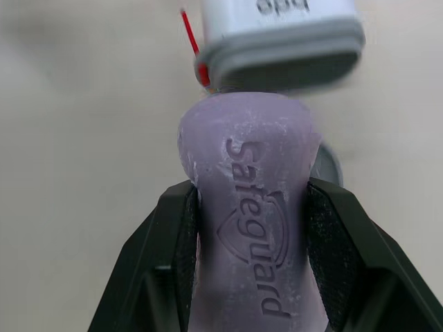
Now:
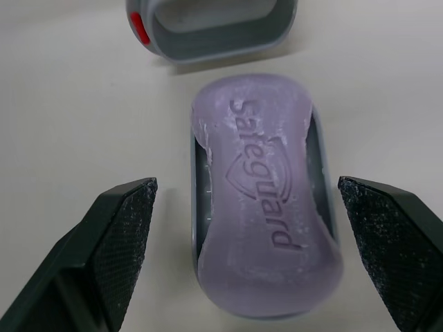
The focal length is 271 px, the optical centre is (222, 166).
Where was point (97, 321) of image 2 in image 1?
on the gripper
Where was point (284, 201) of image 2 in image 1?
moved
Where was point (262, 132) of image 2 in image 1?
moved
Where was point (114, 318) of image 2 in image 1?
on the gripper
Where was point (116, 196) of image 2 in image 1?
on the gripper
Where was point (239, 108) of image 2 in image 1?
moved
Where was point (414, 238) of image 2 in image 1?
on the gripper
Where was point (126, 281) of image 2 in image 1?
on the gripper
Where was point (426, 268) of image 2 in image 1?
on the gripper
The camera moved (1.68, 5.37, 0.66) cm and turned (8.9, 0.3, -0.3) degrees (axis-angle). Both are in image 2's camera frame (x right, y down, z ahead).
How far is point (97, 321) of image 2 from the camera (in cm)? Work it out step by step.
Same point in image 1: it moves with the camera, so can't triangulate
Estimated depth ≈ 6.1 cm
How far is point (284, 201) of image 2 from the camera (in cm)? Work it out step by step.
Same point in image 1: it moved, so can't triangulate
Estimated depth ≈ 8.2 cm
